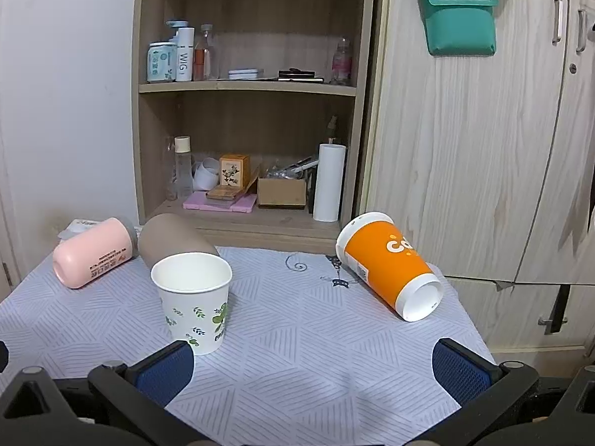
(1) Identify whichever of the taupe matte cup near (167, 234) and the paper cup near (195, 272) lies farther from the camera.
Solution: the taupe matte cup
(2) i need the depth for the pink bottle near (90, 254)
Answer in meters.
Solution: 0.396 m
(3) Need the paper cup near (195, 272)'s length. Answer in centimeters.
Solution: 9.7 cm
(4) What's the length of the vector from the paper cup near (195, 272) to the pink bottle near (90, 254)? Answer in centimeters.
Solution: 16.6 cm
